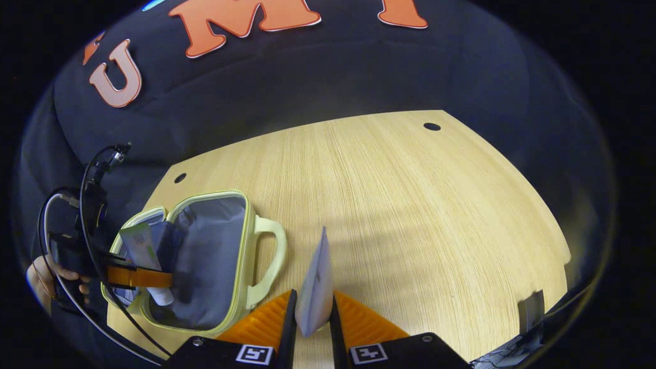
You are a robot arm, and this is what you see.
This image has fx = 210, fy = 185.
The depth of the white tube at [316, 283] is 107 millimeters.
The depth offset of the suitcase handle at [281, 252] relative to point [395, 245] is -41 millimeters.
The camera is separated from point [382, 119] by 643 millimeters.
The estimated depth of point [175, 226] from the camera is 340 millimeters.
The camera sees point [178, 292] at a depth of 247 millimeters.
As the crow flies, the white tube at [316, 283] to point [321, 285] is 4 millimeters.
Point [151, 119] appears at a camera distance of 463 millimeters.
